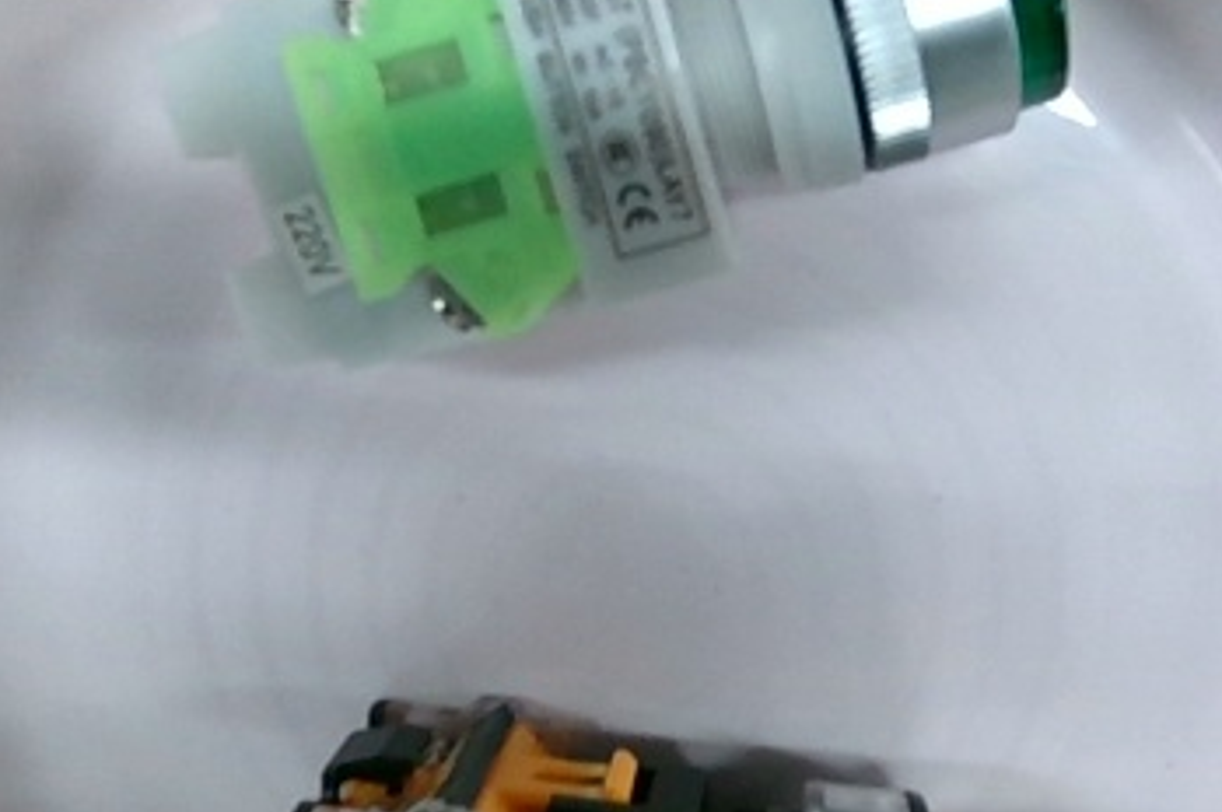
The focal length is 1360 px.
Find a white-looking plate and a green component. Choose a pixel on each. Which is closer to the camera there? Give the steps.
White-looking plate: pixel (1055, 484), depth ≈ 15.5 cm
Green component: pixel (418, 120), depth ≈ 11.7 cm
Depths: 11.7 < 15.5
Answer: green component
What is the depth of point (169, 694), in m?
0.161
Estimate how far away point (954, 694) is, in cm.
16.2
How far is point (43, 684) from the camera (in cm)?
16.0
